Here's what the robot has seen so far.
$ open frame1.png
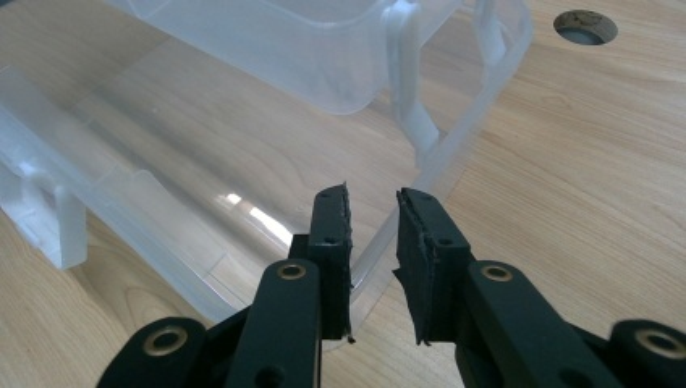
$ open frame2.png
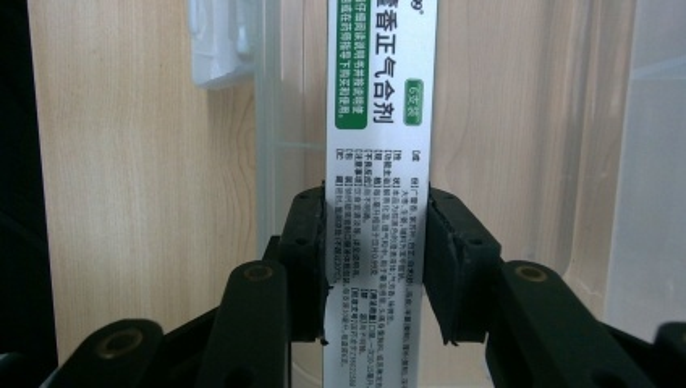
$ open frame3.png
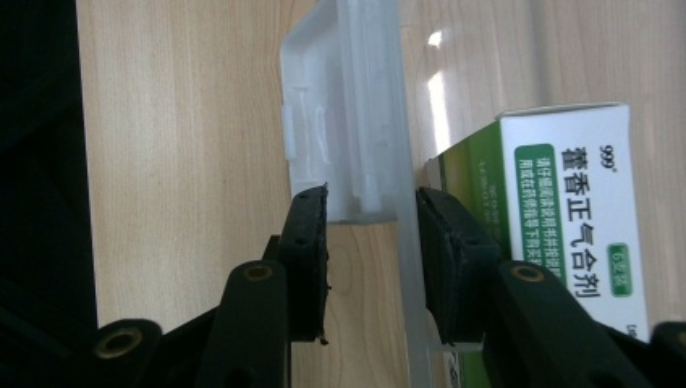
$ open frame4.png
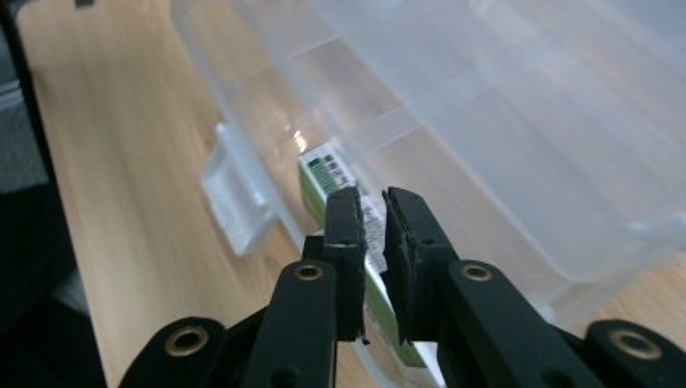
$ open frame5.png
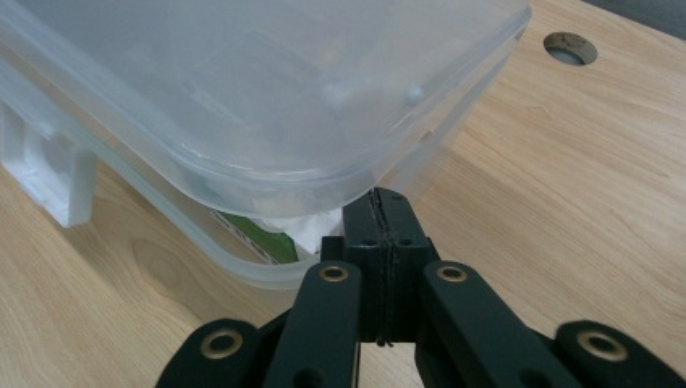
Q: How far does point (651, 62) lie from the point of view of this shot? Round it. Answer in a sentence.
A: Point (651, 62) lies at roughly 13 inches from the camera.
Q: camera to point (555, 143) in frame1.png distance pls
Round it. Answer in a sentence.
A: Judging by eye, point (555, 143) in frame1.png is 10 inches from the camera.
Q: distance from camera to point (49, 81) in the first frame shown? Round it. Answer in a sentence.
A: The camera sees point (49, 81) in the first frame shown at a depth of 13 inches.
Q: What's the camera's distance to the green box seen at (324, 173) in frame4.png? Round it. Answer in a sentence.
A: The depth of the green box seen at (324, 173) in frame4.png is 8 inches.
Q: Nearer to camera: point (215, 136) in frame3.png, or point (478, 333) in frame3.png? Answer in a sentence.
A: Between point (215, 136) in frame3.png and point (478, 333) in frame3.png, the one more in the foreground is point (478, 333) in frame3.png.
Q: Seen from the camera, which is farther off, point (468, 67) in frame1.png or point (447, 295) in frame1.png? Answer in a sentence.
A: Of the pair point (468, 67) in frame1.png and point (447, 295) in frame1.png, the one farther out is point (468, 67) in frame1.png.
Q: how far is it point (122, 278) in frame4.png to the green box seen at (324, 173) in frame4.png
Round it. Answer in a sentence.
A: The direct distance between point (122, 278) in frame4.png and the green box seen at (324, 173) in frame4.png works out to 7 inches.
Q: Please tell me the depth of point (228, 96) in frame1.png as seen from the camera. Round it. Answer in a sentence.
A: Measured from the camera, point (228, 96) in frame1.png is 12 inches away.
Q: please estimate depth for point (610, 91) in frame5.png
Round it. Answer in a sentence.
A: The camera sees point (610, 91) in frame5.png at a depth of 12 inches.
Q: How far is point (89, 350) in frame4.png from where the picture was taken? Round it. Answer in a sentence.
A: The image puts point (89, 350) in frame4.png at a depth of 12 inches.
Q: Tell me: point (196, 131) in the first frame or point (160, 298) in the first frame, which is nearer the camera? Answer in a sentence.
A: From the camera's viewpoint, the closer of point (196, 131) in the first frame and point (160, 298) in the first frame is point (160, 298) in the first frame.
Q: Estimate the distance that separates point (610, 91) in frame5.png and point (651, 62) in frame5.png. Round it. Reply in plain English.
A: Straight-line distance, point (610, 91) in frame5.png to point (651, 62) in frame5.png: 3 inches.
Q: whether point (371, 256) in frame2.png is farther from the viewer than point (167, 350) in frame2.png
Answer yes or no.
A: yes
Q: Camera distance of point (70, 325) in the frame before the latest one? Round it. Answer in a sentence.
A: The distance between the camera and point (70, 325) in the frame before the latest one comes out to 12 inches.
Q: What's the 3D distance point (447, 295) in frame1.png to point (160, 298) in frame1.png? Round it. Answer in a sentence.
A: The segment joining point (447, 295) in frame1.png and point (160, 298) in frame1.png has a length of 8 inches.
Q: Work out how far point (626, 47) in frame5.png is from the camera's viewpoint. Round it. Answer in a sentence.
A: Measured from the camera, point (626, 47) in frame5.png is 13 inches away.
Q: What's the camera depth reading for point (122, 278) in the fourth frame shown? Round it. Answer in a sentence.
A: Looking through the camera, point (122, 278) in the fourth frame shown is about 10 inches away.
